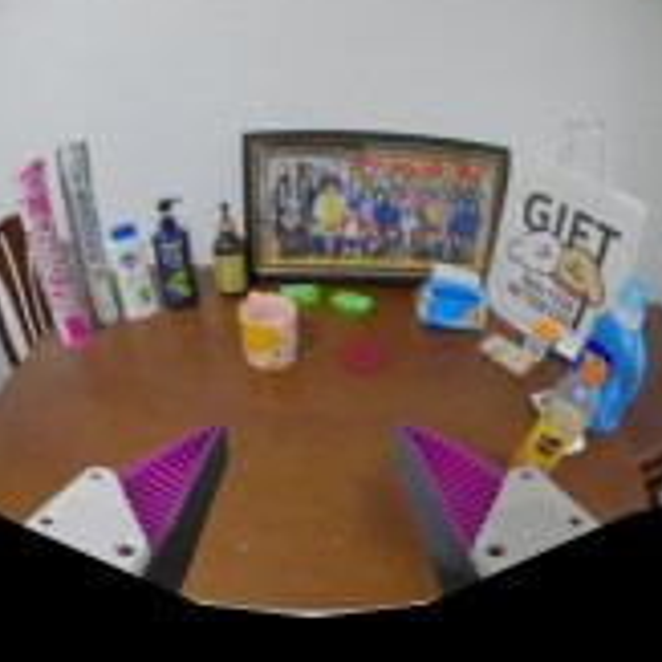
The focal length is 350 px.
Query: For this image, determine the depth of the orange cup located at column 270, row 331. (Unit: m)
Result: 0.55 metres.
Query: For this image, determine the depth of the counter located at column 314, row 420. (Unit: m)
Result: 0.52 metres.
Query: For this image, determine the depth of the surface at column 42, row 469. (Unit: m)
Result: 0.38 metres.
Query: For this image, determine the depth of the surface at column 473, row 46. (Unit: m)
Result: 0.58 metres.
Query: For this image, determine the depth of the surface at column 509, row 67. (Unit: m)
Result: 0.60 metres.
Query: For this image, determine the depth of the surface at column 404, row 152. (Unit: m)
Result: 0.71 metres.
